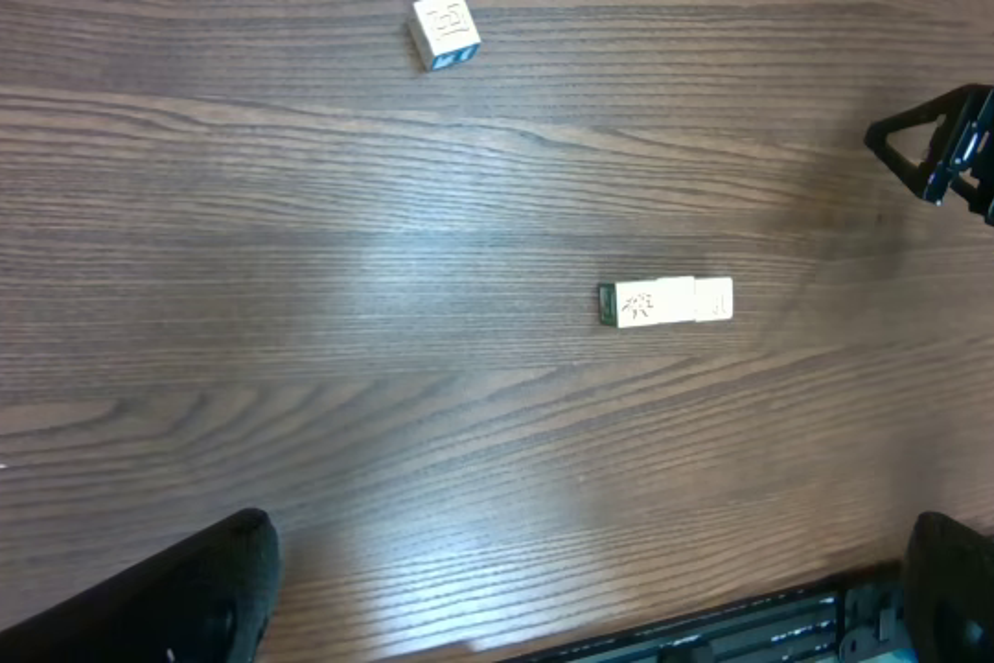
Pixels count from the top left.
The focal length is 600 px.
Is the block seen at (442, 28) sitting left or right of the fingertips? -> left
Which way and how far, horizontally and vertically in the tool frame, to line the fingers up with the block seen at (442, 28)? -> left: 0.079 m, up: 0.079 m
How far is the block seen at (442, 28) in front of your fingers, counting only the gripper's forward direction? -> 0.306 m
